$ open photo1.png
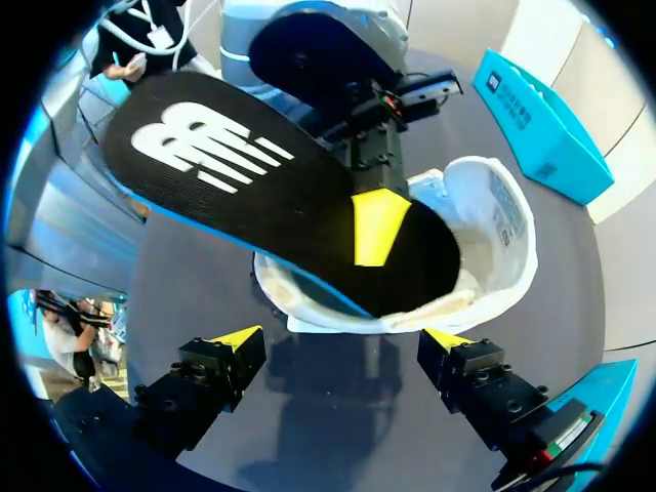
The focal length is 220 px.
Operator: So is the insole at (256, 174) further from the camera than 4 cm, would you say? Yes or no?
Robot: Yes.
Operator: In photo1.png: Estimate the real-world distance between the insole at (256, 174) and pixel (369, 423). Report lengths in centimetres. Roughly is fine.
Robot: 24
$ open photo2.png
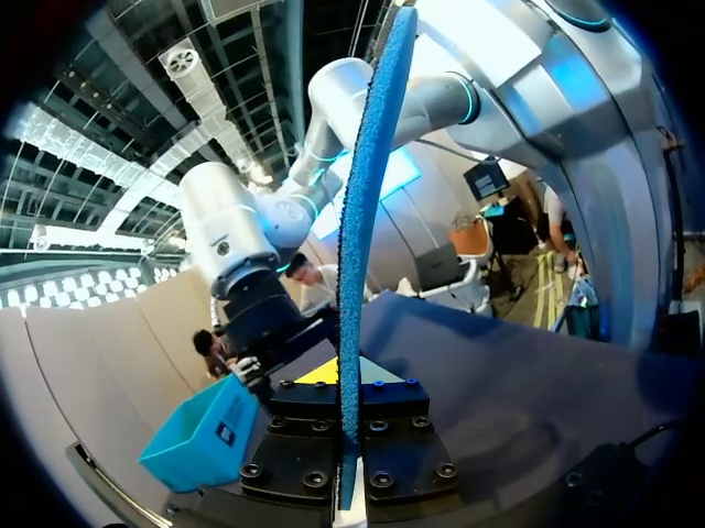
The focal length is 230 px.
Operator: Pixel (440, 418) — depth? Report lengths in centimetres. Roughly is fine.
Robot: 27
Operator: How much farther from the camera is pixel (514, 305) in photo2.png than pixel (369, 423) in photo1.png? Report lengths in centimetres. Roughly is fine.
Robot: 127
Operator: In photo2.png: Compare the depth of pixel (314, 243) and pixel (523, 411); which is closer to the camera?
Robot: pixel (523, 411)
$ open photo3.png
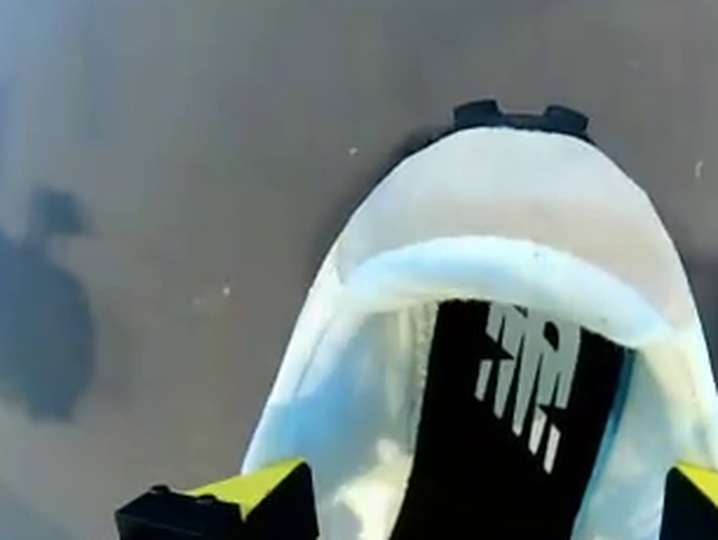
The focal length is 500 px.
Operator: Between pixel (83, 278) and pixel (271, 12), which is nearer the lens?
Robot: pixel (271, 12)
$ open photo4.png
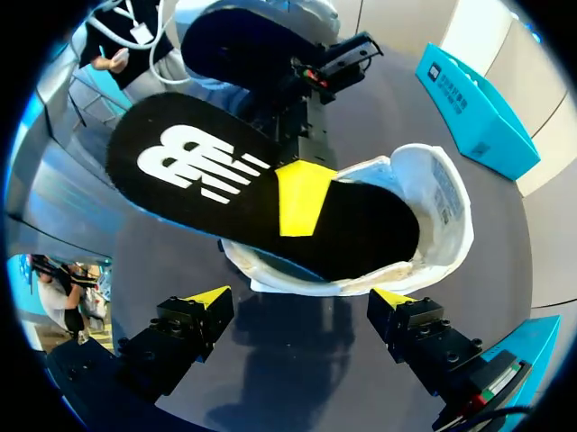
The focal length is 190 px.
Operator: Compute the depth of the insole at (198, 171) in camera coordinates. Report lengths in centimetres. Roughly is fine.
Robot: 7
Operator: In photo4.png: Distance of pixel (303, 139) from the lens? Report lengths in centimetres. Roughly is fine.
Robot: 9
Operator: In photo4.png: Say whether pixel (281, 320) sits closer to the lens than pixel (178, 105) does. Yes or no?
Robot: No.
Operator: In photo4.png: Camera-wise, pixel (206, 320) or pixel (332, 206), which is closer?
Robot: pixel (206, 320)
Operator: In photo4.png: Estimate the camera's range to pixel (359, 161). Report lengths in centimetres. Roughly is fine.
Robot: 26
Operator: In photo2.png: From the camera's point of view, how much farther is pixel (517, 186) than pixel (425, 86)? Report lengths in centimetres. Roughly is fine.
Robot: 168
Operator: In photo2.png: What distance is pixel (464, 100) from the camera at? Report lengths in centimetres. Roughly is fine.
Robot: 32
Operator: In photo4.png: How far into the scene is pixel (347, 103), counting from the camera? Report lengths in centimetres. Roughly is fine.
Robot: 30
